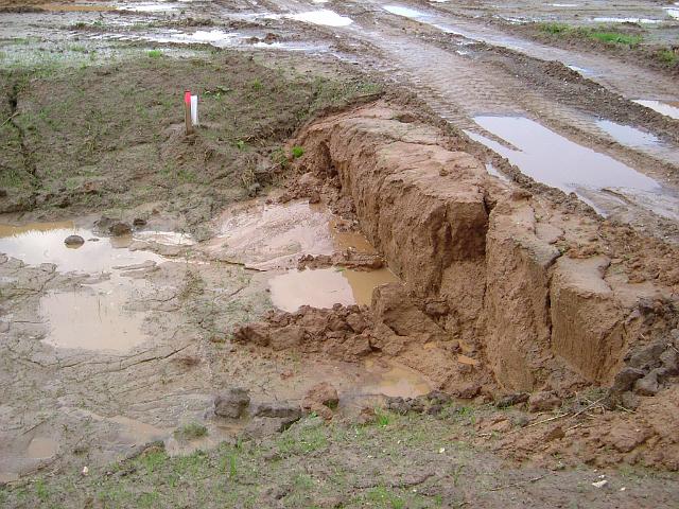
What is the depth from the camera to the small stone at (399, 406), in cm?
693.0
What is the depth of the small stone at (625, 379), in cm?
545.7
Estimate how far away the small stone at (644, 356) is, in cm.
566.0
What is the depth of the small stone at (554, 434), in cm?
527.3
